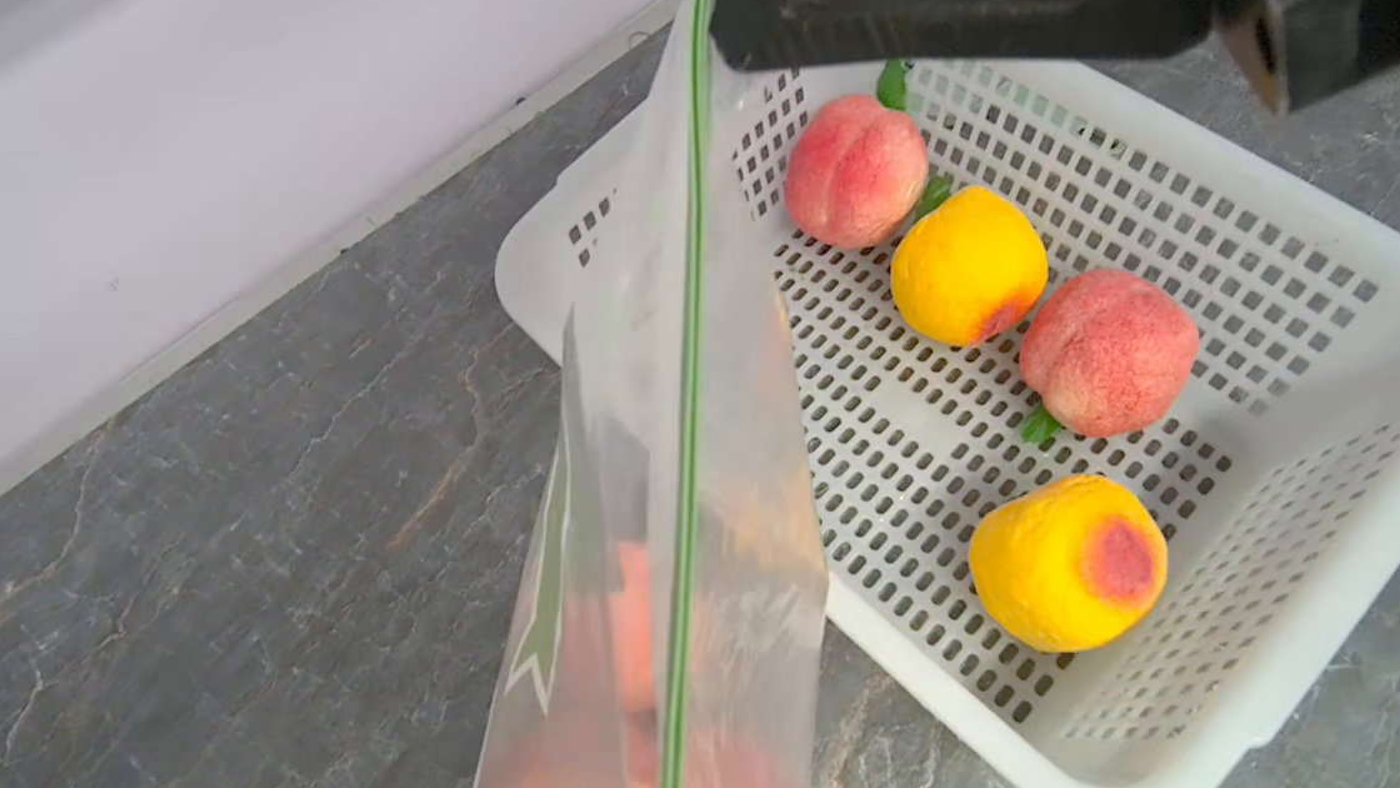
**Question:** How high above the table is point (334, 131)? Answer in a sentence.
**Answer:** Its height is 0.038 m.

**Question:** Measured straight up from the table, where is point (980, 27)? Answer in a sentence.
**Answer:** Its height is 0.309 m.

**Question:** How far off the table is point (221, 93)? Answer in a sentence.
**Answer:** Its height is 0.092 m.

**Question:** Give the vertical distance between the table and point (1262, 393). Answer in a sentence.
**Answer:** Its height is 0.031 m.

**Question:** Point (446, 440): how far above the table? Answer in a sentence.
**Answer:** It's 0.000 m up.

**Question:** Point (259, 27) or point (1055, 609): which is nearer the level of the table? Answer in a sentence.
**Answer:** Point (1055, 609) is lower.

